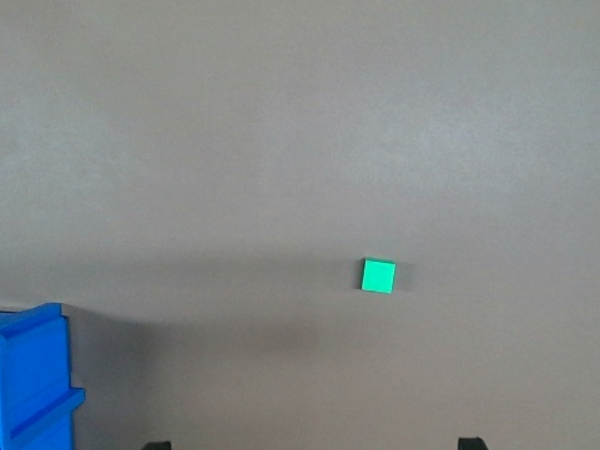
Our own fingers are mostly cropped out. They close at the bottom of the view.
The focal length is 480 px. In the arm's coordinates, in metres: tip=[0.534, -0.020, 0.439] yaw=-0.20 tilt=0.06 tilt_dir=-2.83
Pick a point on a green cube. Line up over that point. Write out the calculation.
Green cube: at (379, 271)
Where the gripper would land: (355, 268)
Offset right in the image ≈ 0.029 m
Offset up in the image ≈ 0.001 m
Image right, in the arm's axes = (cos(yaw), sin(yaw)) = (cos(-0.20), sin(-0.20)) = (0.980, -0.199)
Image up, in the arm's axes = (-sin(yaw), cos(yaw)) = (0.199, 0.980)
Move = offset right · image right + offset up · image up = 0.029 · (0.980, -0.199) + 0.001 · (0.199, 0.980) = (0.029, -0.005) m
Target = tip + move = (0.534, -0.020) + (0.029, -0.005) = (0.563, -0.025) m
Length of the move = √(0.029² + (-0.005)²) = 0.029 m
Already lined up (within 0.02 m)? 0.029 ≥ 0.02, so no
